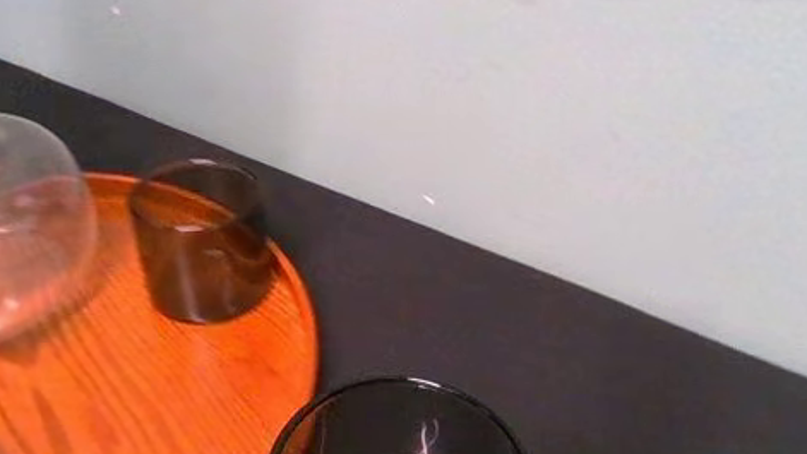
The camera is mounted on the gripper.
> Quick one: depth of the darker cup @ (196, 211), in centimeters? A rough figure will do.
Depth: 36 cm.
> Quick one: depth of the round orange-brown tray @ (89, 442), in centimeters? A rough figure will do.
Depth: 28 cm.
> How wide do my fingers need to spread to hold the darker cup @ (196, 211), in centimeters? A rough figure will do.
Roughly 6 cm.
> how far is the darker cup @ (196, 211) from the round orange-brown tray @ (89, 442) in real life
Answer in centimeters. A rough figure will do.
Around 14 cm, point to point.
